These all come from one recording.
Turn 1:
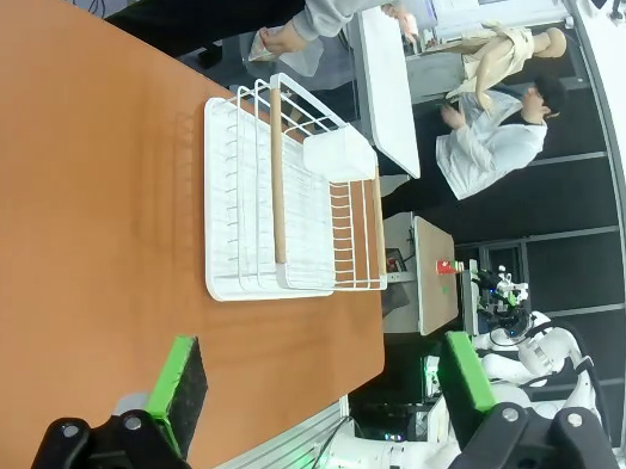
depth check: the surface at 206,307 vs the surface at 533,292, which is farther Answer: the surface at 533,292
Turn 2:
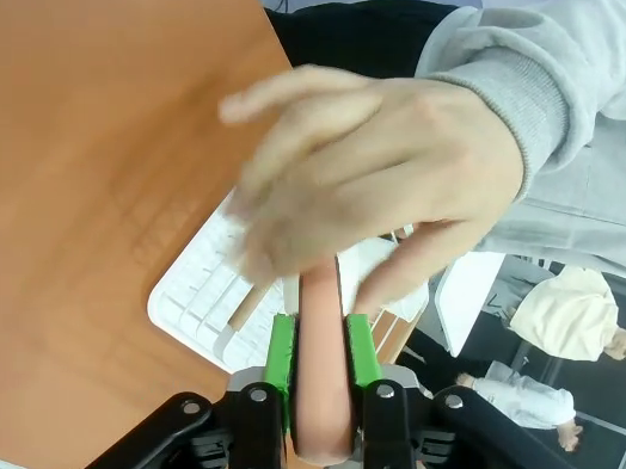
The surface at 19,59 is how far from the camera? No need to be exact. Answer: 0.3 meters
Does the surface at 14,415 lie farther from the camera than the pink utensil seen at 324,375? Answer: yes
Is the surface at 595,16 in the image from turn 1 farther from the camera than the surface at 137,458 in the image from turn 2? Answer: yes
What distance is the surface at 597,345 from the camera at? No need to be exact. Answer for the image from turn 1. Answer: 3.8 meters
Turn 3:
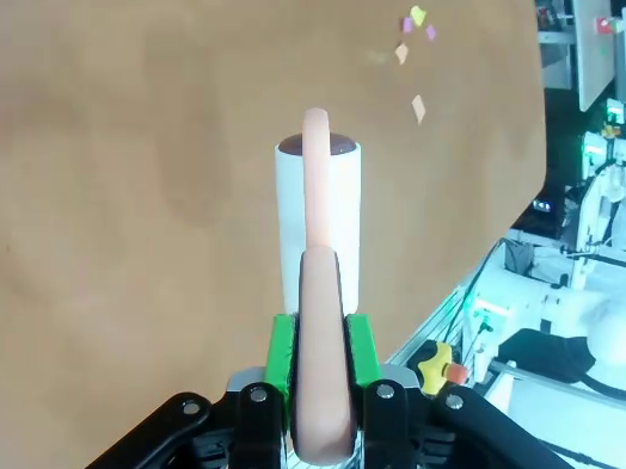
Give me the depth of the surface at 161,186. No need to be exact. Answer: 0.3 meters
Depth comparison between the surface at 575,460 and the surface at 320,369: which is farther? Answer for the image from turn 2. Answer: the surface at 575,460
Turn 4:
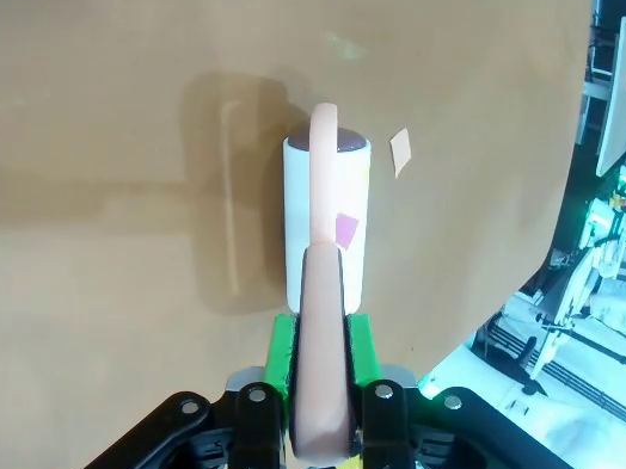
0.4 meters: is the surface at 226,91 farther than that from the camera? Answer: no
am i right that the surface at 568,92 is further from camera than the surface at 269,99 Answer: yes
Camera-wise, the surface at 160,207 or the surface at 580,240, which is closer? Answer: the surface at 160,207
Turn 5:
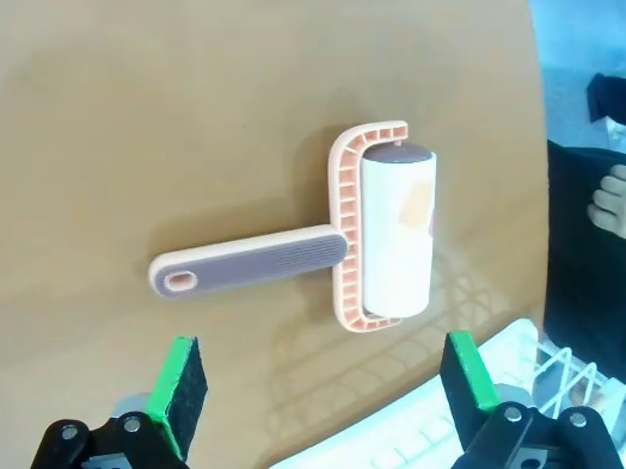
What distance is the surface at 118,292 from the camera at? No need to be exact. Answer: 0.2 meters
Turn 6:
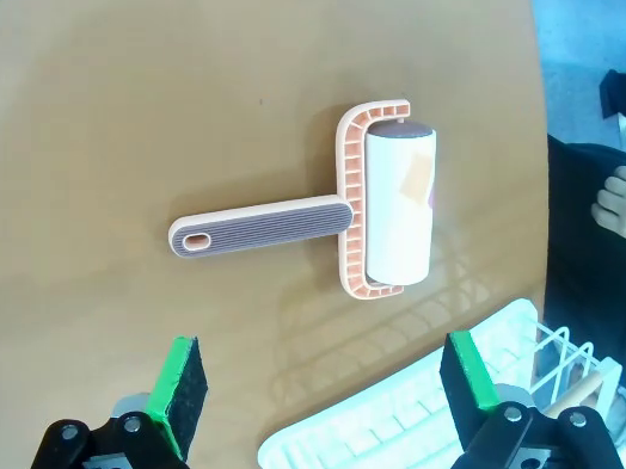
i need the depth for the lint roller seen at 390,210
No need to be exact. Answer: 0.3 meters
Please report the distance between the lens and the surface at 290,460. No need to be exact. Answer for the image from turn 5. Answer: 0.3 meters
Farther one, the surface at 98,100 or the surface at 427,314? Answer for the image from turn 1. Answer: the surface at 427,314
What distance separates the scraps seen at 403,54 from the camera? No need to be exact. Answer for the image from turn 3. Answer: 0.5 meters
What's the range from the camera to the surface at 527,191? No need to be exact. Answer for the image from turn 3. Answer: 0.8 meters
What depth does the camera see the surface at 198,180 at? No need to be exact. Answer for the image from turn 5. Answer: 0.2 meters
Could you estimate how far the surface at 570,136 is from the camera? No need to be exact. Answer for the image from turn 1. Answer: 4.6 meters
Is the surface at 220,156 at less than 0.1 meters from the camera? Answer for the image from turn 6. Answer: no
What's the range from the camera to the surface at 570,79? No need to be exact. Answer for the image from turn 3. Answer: 2.0 meters
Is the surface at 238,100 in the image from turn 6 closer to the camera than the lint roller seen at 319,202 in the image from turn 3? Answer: no
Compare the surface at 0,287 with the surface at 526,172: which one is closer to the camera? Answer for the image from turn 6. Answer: the surface at 0,287
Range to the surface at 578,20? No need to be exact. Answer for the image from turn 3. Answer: 1.3 meters
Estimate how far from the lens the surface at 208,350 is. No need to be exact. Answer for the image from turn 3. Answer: 0.3 meters
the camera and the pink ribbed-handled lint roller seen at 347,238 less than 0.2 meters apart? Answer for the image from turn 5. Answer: no
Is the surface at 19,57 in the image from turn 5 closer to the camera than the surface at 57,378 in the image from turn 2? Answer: yes
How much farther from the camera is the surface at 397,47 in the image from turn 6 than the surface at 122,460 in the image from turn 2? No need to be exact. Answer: 0.2 meters
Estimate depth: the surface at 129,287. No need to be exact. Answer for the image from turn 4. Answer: 0.2 meters
